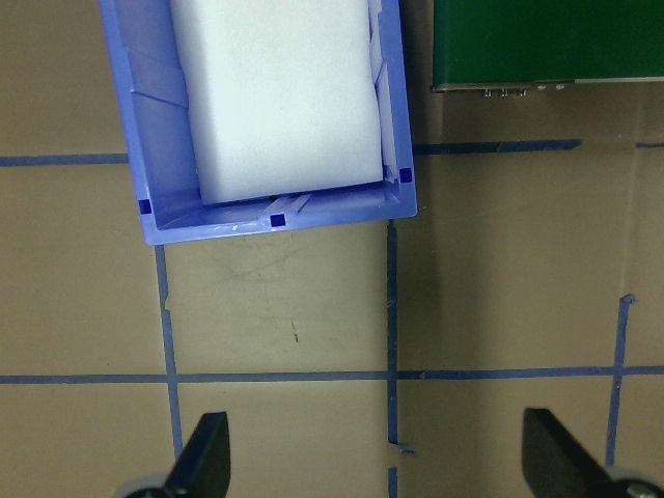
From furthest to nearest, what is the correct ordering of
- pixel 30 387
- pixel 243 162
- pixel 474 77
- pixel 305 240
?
pixel 30 387 > pixel 305 240 > pixel 243 162 > pixel 474 77

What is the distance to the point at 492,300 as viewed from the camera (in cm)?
49.9

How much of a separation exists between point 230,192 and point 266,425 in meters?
0.268

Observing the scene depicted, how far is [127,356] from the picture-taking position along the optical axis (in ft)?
1.728

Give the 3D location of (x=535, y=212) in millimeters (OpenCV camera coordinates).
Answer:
(199, -37, 478)

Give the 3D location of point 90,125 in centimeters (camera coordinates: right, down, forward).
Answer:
(-24.4, -12.4, 47.6)

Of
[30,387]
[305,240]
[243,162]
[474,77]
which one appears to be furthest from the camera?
[30,387]

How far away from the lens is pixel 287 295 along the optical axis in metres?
0.506

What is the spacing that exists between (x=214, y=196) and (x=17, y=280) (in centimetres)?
25.1

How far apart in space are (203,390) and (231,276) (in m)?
0.136

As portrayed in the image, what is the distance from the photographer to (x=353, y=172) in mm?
443

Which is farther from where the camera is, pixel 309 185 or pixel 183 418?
pixel 183 418

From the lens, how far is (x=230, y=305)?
0.510m

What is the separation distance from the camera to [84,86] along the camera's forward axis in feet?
1.539

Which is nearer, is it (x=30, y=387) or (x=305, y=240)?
(x=305, y=240)

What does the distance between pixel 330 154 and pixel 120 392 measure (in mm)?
355

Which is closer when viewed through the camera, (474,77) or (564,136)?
(474,77)

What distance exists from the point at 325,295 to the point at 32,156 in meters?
0.329

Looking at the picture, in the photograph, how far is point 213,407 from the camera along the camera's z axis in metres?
0.536

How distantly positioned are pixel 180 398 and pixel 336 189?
295 millimetres

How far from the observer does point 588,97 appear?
454 mm

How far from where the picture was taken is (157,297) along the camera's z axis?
0.511m

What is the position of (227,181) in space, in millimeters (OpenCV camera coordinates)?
(-101, -64, 446)
